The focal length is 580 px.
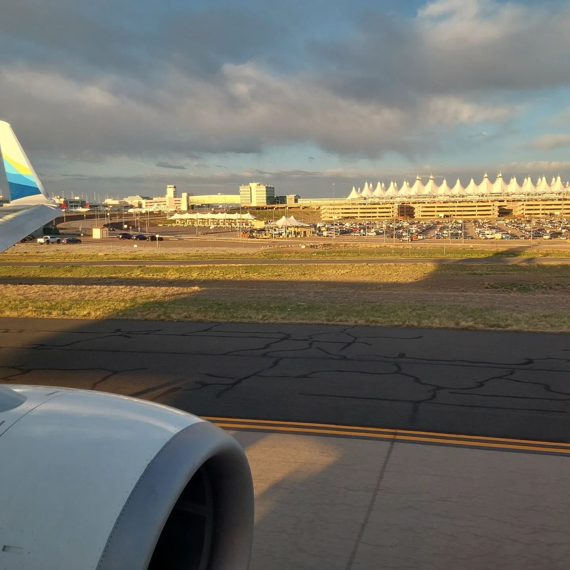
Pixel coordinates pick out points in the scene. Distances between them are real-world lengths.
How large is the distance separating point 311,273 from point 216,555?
36939 mm

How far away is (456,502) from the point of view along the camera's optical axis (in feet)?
21.5

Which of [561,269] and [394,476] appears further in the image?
[561,269]

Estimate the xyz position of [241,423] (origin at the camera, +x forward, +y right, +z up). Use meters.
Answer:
(9.27, -0.69, -2.21)

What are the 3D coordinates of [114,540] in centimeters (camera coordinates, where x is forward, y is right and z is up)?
(235, -69, -103)

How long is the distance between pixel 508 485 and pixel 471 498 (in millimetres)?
656

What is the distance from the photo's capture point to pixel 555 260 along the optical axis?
51.8 metres

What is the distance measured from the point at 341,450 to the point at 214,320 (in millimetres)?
11361

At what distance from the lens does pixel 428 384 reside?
1158cm

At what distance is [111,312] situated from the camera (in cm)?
2072

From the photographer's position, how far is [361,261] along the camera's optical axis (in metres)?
51.1

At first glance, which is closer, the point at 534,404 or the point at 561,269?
the point at 534,404

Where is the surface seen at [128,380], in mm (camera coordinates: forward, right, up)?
(11938, -3208, -1959)

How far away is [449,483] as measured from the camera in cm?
706

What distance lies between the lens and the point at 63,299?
24.4m

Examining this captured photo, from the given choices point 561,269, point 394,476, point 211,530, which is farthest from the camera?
point 561,269

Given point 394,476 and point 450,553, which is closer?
point 450,553

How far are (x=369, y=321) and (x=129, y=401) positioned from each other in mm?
16064

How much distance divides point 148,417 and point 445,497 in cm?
478

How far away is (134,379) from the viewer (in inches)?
472

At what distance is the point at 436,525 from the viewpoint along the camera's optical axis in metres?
6.03

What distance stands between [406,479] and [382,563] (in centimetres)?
190

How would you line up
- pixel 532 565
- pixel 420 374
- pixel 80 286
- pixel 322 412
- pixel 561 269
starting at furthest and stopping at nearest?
pixel 561 269 → pixel 80 286 → pixel 420 374 → pixel 322 412 → pixel 532 565
